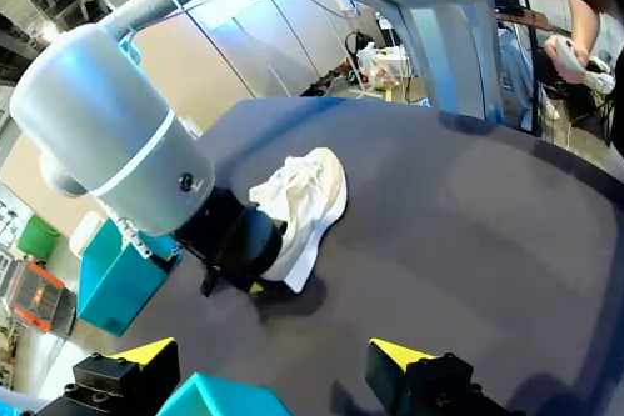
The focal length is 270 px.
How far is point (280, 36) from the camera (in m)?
1.988
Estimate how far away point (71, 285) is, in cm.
332.0
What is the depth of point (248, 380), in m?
0.365
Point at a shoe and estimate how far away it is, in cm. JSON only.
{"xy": [305, 194], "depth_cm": 38.1}
